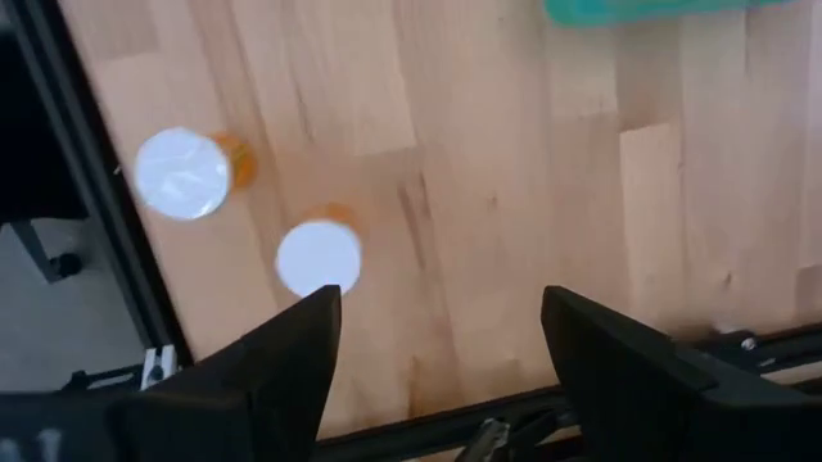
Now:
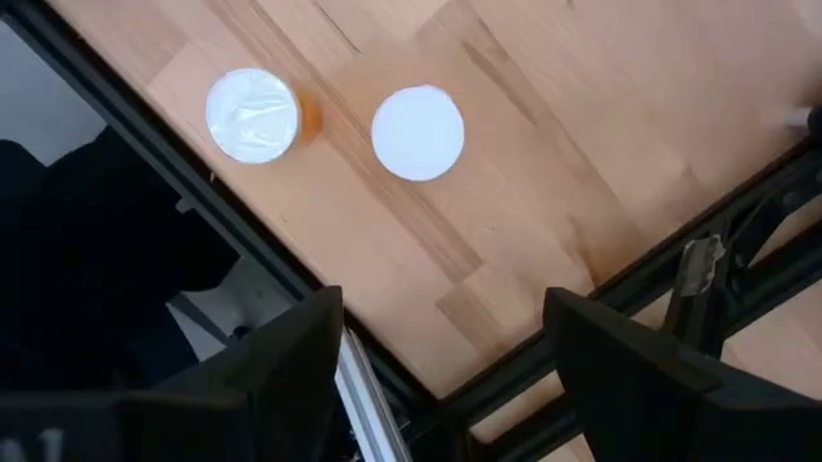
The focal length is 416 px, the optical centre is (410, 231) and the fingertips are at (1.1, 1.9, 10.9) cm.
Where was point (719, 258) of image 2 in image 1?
[499, 447]
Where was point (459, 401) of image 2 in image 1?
out of view
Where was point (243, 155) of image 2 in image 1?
[158, 202]
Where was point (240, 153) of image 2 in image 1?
[157, 198]
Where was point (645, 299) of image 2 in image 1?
[440, 446]
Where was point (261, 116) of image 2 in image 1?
[191, 182]
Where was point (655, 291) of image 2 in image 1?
[450, 444]
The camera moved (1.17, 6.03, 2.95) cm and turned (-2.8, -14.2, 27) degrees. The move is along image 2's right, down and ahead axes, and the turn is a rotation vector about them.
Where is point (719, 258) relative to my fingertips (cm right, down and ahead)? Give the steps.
Same point in image 1: (499, 447)
Lens distortion: small
With the camera's turn undone = (499, 447) rotated by (2.8, 14.2, -27) degrees = (705, 352)
Disparity in y = 352 - 258 = 94 px
Pixels from centre = 352 - 231 = 121 px
Depth = (focal length * move down - pixels from centre * move ahead) / disparity = (416 * 6.03 - 121 * 2.95) / 94 = (2508.48 - 356.95) / 94 = 2151.53 / 94 = 22.9 cm
Right of the camera ~ 17.2 cm
Down from the camera ~ 1.5 cm
Offset = (right, down, depth) - fingertips = (17.2, 1.5, 22.9) - (1.1, 1.9, 10.9) = (16.1, -0.4, 12.0) cm
Between the fingers? no
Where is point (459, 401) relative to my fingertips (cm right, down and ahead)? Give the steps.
Same point in image 1: out of view, so can't triangulate
Depth ~ 30.6 cm
Right of the camera = (x - centre x) * depth / focal length = (459 - 410) * 30.6 / 416 = 3.6 cm
Down from the camera = (y - centre y) * depth / focal length = (401 - 231) * 30.6 / 416 = 12.5 cm
Offset = (right, down, depth) - fingertips = (3.6, 12.5, 30.6) - (1.1, 1.9, 10.9) = (2.5, 10.6, 19.7) cm
Between the fingers? no
